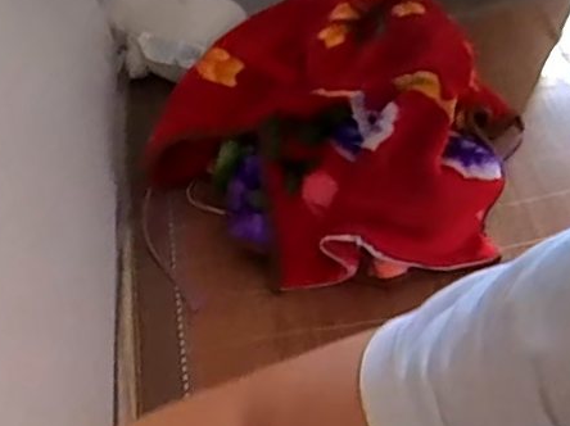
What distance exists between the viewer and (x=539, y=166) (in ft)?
3.027

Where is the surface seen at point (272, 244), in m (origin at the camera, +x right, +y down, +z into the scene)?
(-0.014, 0.037, 0.845)

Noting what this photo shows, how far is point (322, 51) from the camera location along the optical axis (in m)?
0.937

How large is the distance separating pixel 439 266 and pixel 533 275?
0.580 meters

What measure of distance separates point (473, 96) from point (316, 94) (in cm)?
19.1

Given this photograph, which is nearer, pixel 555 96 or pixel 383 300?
pixel 383 300

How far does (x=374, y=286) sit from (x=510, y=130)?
28.9cm

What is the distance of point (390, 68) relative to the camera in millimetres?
977

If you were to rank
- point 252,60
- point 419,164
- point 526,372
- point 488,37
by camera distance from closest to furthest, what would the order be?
point 526,372 → point 419,164 → point 252,60 → point 488,37

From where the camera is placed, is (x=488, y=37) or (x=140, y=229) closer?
(x=140, y=229)

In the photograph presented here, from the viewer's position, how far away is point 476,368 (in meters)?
0.260

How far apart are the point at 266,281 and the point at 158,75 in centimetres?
39.4

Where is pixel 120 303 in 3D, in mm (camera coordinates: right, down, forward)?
(-198, 108, 863)

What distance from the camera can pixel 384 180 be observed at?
2.660ft

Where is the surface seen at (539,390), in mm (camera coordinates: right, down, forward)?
(87, 61, 251)

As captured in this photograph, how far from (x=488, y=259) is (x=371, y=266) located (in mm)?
138

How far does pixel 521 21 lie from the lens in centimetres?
121.3

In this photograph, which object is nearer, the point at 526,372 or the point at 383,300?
the point at 526,372

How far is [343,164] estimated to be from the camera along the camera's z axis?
0.847 metres

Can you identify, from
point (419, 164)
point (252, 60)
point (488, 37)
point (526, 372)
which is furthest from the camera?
point (488, 37)

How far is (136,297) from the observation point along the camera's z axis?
0.850 meters

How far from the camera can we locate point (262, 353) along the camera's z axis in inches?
31.25

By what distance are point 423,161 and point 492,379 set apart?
0.587 m
